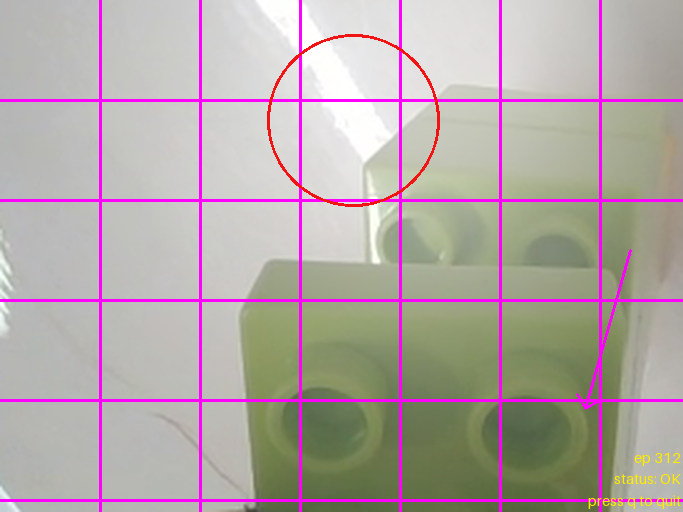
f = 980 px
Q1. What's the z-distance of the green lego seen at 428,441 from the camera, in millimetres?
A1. 83 mm

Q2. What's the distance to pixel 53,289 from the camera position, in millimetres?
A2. 243 mm

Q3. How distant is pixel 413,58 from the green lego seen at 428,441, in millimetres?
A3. 115 mm

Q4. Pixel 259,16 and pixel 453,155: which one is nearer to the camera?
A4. pixel 453,155

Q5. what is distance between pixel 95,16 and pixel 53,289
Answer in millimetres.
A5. 71 mm

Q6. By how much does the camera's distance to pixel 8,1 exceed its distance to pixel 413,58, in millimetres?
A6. 29 mm

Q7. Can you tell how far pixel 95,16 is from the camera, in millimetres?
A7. 207 mm

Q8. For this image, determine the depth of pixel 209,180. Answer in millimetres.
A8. 213 mm

